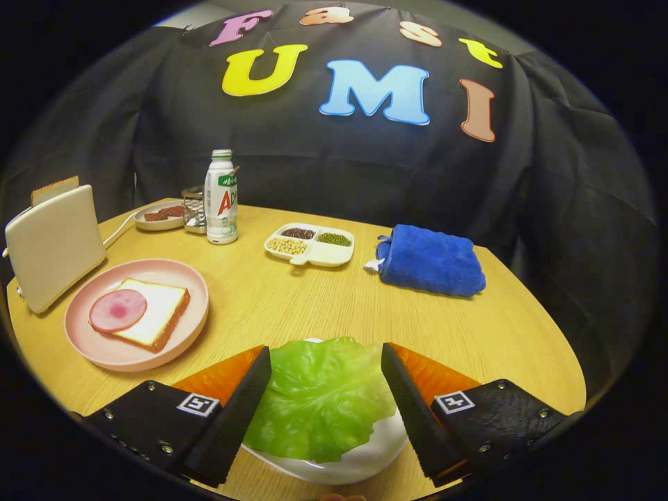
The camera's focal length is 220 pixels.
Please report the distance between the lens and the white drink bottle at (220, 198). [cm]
Approximately 37.3 cm
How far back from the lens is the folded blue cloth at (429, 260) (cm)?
Approximately 33.3 cm
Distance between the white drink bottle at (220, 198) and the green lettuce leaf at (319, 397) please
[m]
Approximately 0.397 m
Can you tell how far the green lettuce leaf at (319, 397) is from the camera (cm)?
Approximately 11.4 cm
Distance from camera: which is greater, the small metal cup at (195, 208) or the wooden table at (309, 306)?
The small metal cup
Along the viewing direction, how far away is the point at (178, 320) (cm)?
Approximately 20.0 cm
